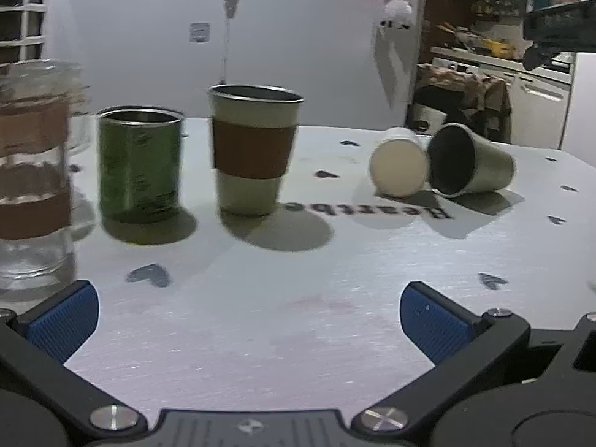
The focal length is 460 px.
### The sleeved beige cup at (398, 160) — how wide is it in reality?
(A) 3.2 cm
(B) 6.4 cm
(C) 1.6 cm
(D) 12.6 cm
B

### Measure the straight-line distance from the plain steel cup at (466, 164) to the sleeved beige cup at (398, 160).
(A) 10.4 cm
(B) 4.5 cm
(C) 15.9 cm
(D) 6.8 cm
A

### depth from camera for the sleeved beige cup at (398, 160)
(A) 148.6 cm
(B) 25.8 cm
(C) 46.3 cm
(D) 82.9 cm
C

